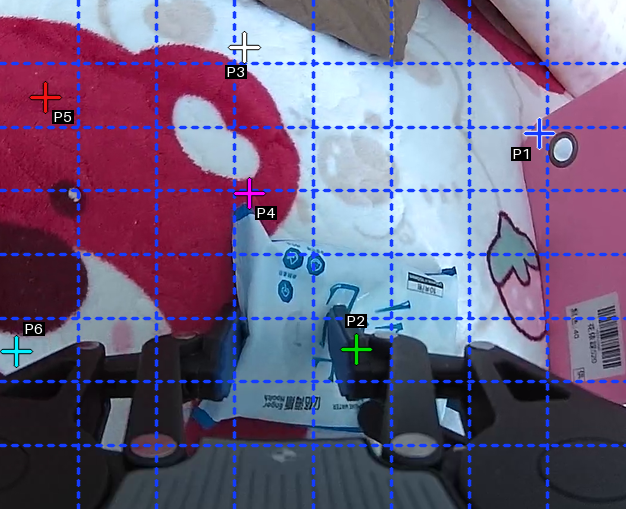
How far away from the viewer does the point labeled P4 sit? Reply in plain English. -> The point labeled P4 sits 18.1 cm from the camera.
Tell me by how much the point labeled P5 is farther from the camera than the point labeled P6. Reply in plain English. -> The point labeled P5 is farther from the camera than the point labeled P6 by 2.1 cm.
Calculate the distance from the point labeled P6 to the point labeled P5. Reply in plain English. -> Between the point labeled P6 and the point labeled P5, the distance is 9.6 cm.
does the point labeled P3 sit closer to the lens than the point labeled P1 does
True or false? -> true
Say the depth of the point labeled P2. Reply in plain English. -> The point labeled P2 is at a depth of 11.1 cm.
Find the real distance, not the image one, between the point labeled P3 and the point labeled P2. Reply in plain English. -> Measured point to point, the point labeled P3 and the point labeled P2 are 15.3 cm apart.
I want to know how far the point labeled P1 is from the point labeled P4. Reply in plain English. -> The segment joining the point labeled P1 and the point labeled P4 has a length of 22.5 cm.
